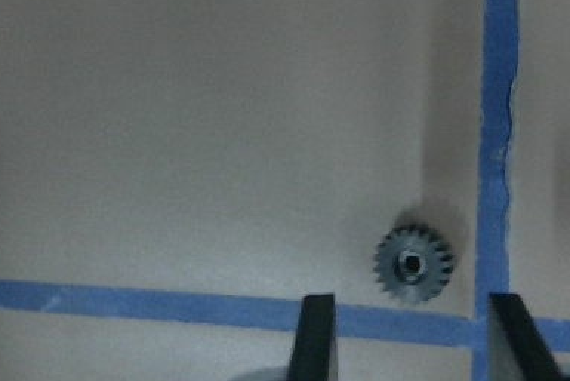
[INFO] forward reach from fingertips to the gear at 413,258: 1.6 in
